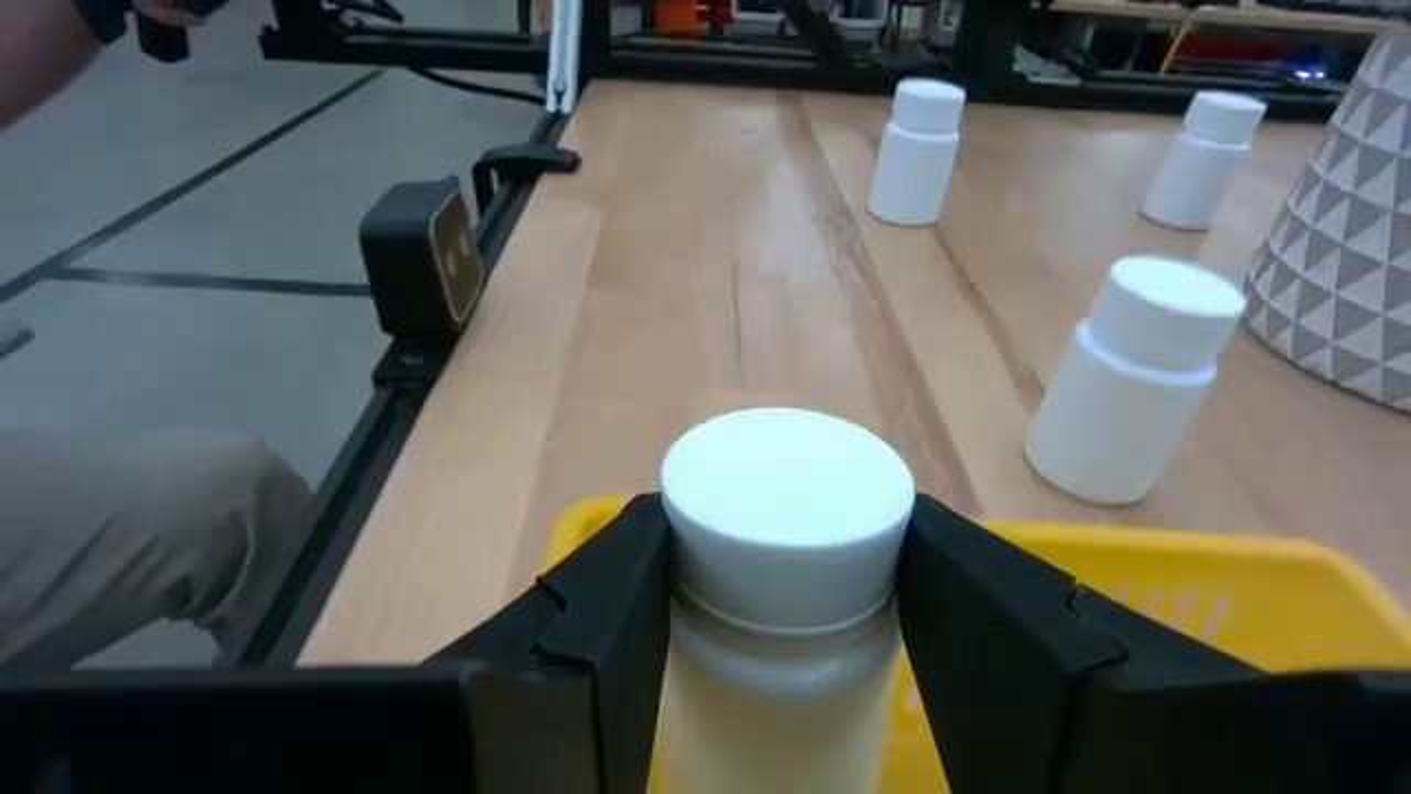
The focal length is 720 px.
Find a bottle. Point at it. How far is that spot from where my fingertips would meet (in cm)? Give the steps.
Where the fingertips would meet: pixel (778, 524), depth ≈ 10.9 cm
Bottle: pixel (1134, 376), depth ≈ 20.3 cm
Forward = object depth - fingertip depth = 20.3 - 10.9 = 9.4 cm
Right of the fingertips ≈ 11.1 cm
Down from the fingertips ≈ -2.6 cm
Total distance = sqrt(forward^2 + right^2 + down^2) = sqrt(9.4^2 + 11.1^2 + (-2.6)^2) = 14.8 cm
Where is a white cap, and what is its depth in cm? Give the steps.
Pixel: (785, 486)
Edge pixels: (671, 522), (907, 522)
Apparent size = 907 - 671 = 236 px
Real size ≈ 3.1 cm
Depth = focal length * real size / apparent size = 720 * 3.1 / 236 = 9.5 cm
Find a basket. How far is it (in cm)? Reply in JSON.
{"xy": [1271, 596], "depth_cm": 13.9}
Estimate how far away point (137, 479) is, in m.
0.586
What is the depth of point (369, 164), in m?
2.742
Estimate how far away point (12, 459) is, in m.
0.550
